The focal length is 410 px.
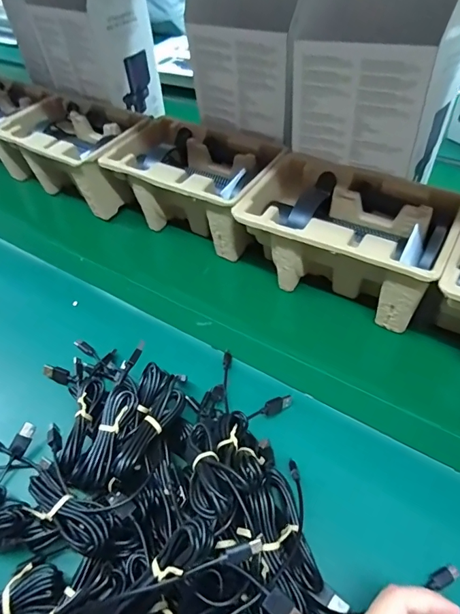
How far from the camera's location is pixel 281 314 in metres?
0.584

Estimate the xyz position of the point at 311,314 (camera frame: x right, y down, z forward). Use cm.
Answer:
(11.2, 1.0, 56.8)

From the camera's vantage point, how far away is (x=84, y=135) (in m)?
0.674

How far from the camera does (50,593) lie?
12.42 inches

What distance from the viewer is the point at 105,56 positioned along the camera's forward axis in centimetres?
65.4

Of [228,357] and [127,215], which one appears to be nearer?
[228,357]

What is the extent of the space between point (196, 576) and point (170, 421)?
0.126m

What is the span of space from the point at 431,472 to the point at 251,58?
513 millimetres

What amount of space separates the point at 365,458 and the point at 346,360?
17.9 centimetres

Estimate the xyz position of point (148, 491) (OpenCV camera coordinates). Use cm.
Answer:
(-6.5, 14.7, 33.1)

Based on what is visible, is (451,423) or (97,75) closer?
(451,423)

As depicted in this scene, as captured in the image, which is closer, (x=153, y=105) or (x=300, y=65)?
(x=300, y=65)

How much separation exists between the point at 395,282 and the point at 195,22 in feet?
1.378

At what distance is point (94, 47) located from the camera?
64.5 centimetres

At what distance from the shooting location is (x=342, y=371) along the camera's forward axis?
0.563 m

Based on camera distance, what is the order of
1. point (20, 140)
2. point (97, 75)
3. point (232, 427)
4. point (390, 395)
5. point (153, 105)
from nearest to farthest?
1. point (232, 427)
2. point (390, 395)
3. point (20, 140)
4. point (97, 75)
5. point (153, 105)

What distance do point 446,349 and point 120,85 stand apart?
25.18 inches

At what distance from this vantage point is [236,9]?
0.563 meters

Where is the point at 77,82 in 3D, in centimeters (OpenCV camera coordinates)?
(-26.9, -39.7, 73.3)

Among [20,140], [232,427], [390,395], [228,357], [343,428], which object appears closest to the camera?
[232,427]

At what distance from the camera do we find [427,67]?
409 millimetres

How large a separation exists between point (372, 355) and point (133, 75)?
590 millimetres

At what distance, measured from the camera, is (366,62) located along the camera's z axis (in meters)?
0.433
